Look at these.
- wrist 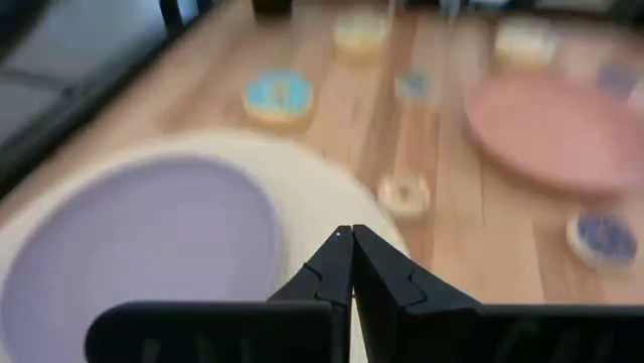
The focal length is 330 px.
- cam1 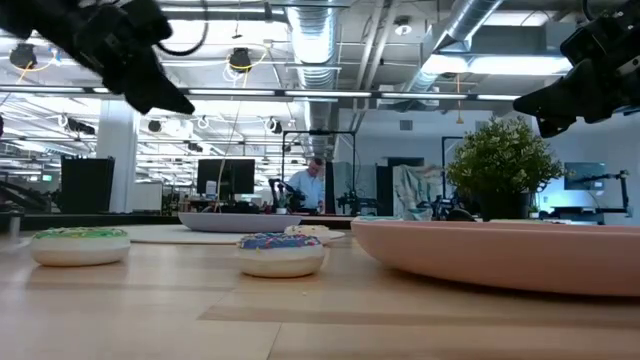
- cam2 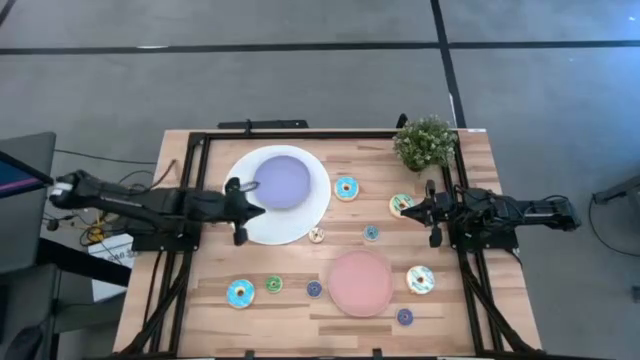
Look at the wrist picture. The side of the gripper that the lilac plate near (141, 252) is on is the left.
